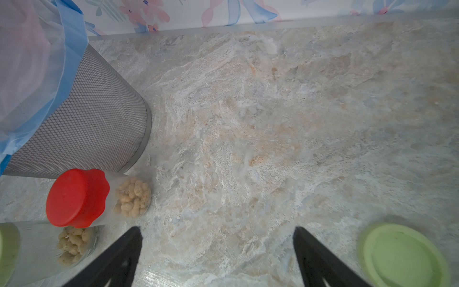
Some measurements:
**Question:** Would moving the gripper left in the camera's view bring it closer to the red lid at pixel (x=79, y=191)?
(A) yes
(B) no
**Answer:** A

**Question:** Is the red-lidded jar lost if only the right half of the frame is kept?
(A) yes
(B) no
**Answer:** A

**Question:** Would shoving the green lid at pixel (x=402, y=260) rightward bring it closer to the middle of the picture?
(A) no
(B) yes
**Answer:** A

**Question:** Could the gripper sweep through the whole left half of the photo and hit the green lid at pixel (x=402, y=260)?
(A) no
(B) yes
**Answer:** A

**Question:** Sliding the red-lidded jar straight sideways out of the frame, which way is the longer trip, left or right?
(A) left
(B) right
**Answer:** B

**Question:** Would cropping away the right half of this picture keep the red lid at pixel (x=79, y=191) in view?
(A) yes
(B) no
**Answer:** A

